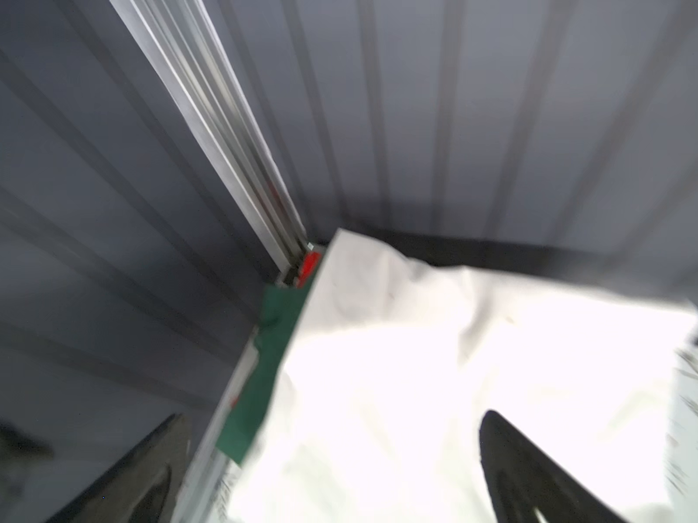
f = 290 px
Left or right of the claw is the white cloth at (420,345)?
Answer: right
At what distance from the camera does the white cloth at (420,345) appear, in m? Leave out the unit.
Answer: 0.237
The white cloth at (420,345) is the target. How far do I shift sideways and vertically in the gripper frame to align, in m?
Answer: right: 0.074; down: 0.075
